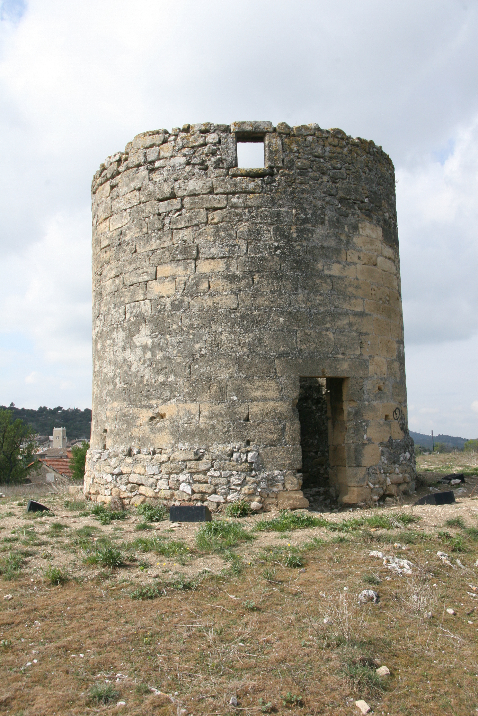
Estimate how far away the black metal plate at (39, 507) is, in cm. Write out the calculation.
Edge pixels: (26, 509), (49, 510)
Actual size ≈ 29.9 cm
Size in the image = √((49 − 26)² + (510 − 509)²) = 23 px
Focal length ≈ 530 px
Depth = focal length × actual size / size in the image = 530 × 29.9 / 23 = 689.0 cm
